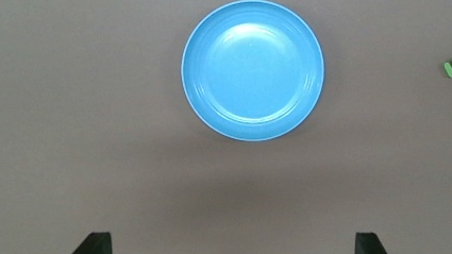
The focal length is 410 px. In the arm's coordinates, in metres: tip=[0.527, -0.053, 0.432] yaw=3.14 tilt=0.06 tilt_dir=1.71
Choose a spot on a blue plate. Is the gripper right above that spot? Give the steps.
Blue plate: at (253, 58)
Going straight down, the gripper lands at: (251, 84)
Error right in the picture ≈ 0.005 m
Error up in the picture ≈ 0.036 m
Picture right, in the arm's axes = (cos(yaw), sin(yaw)) = (cos(3.14), sin(3.14)) = (-1.000, 0.002)
Picture up, in the arm's axes = (-sin(yaw), cos(yaw)) = (-0.002, -1.000)
Move = error right × picture right + error up × picture up = 0.005 × (-1.000, 0.002) + 0.036 × (-0.002, -1.000) = (-0.005, -0.036) m
Goal = tip + move = (0.527, -0.053) + (-0.005, -0.036) = (0.522, -0.089) m
Distance to move = √((-0.005)² + (-0.036)²) = 0.036 m
Lined up (within 0.02 m)? 0.036 ≥ 0.02, so no
